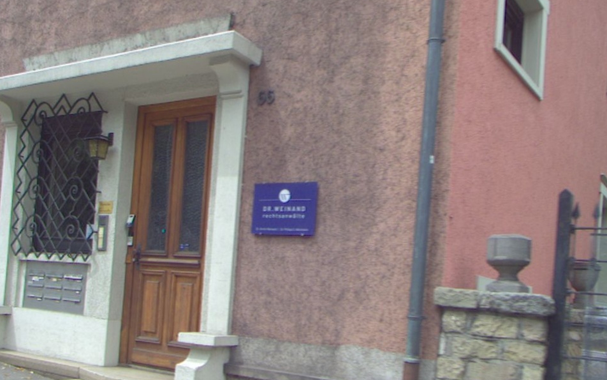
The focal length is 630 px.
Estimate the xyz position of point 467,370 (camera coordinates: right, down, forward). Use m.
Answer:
(1.10, 1.15, 4.10)

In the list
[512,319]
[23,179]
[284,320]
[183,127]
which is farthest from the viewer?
[23,179]

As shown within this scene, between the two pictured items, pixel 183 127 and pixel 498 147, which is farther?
pixel 183 127

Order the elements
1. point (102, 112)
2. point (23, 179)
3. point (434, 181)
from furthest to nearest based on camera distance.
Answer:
point (23, 179) > point (102, 112) > point (434, 181)

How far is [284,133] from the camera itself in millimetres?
5240

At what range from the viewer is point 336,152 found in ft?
16.2

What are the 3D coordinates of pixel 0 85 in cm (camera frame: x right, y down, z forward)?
(-311, -102, 665)

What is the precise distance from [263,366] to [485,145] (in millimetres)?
2427

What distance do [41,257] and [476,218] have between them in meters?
4.71

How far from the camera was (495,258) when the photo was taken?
433cm

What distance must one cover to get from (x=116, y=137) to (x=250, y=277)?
7.03 feet

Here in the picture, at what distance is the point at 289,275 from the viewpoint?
499cm

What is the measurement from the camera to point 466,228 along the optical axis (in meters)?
4.63

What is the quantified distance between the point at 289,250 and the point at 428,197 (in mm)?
1248

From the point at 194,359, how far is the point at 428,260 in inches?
82.0

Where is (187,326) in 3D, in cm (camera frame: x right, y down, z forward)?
(-106, 119, 565)

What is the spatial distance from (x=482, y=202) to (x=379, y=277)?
1026mm

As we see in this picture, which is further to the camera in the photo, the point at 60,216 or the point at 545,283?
the point at 60,216

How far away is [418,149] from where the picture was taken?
460 cm

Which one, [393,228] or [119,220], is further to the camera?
[119,220]

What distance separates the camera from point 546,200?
257 inches

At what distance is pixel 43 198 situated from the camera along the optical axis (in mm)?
7028

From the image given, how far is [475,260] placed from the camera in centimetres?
479
